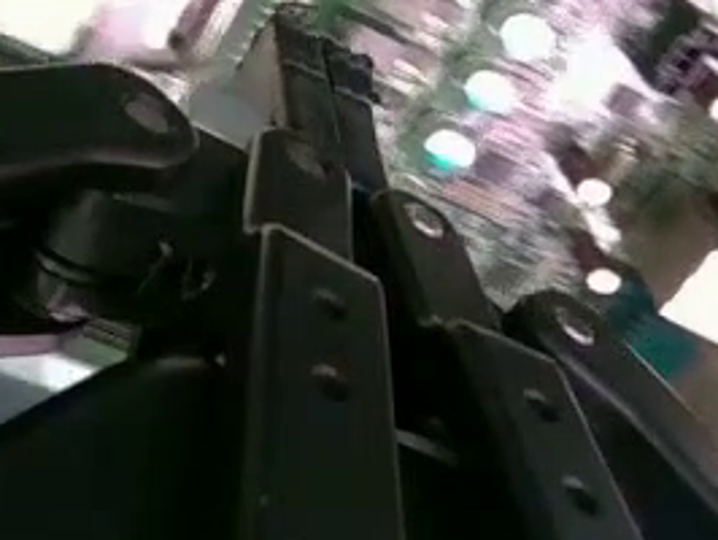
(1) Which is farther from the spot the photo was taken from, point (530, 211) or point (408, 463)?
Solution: Point (530, 211).
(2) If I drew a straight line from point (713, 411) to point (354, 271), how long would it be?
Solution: 14.8 cm.
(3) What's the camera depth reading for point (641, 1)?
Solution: 20.3 cm.
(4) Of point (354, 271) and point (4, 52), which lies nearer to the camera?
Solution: Point (354, 271).
